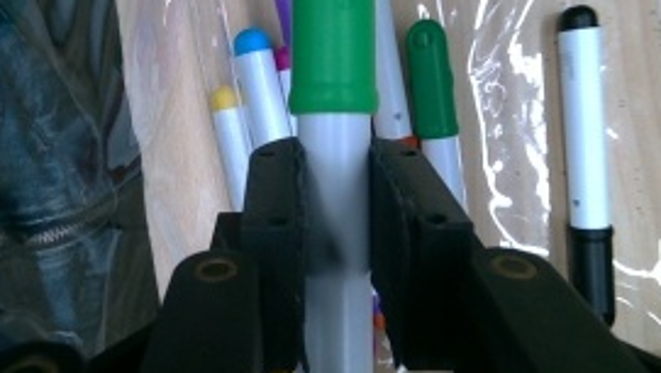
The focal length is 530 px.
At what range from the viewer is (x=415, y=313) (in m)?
0.078

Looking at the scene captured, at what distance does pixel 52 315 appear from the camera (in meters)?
0.239

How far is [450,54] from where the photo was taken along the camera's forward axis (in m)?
0.222

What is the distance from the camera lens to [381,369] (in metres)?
0.244

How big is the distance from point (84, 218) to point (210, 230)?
0.208 feet

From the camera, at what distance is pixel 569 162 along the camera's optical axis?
22.5 centimetres

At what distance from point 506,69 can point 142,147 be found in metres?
0.156

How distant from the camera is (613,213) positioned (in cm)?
24.1

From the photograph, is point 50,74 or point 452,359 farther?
point 50,74

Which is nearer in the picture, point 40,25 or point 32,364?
point 32,364

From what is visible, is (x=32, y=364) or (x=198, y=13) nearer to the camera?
(x=32, y=364)

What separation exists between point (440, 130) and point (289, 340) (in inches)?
5.82

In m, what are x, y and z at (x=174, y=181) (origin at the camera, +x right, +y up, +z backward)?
(-0.066, 0.002, -0.221)

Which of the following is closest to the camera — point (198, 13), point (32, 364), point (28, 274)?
point (32, 364)

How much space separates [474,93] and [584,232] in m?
0.071

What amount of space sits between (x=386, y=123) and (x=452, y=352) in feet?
0.453

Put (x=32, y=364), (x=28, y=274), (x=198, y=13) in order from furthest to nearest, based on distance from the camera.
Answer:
(x=28, y=274) > (x=198, y=13) > (x=32, y=364)

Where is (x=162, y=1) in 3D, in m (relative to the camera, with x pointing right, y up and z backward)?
(-0.069, 0.076, -0.206)

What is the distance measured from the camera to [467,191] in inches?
9.18

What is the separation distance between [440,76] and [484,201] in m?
0.061

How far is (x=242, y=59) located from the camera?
0.670 ft

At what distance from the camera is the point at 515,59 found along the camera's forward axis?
0.225m

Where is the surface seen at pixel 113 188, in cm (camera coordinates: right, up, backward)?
(-9.8, -0.1, -23.3)
